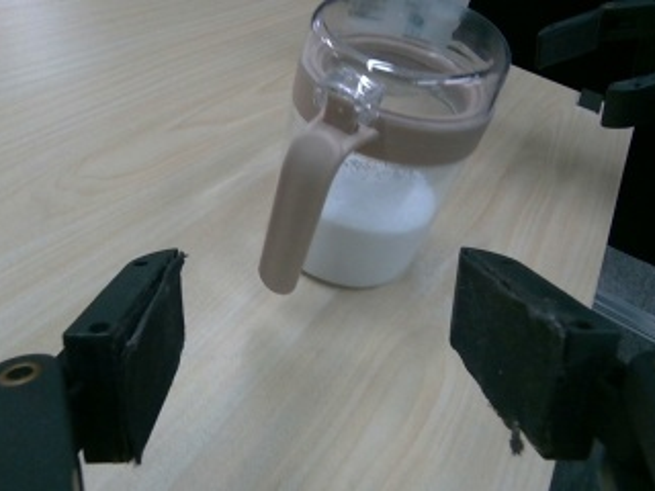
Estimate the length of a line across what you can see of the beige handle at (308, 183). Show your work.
Physical span ≈ 7.2 cm
Edge pixels: (260, 274), (351, 105)
Apparent span = √((351 - 260)² + (274 - 105)²) = 192 px
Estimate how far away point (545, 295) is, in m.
0.08
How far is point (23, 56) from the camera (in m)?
0.32
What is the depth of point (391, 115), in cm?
15.1
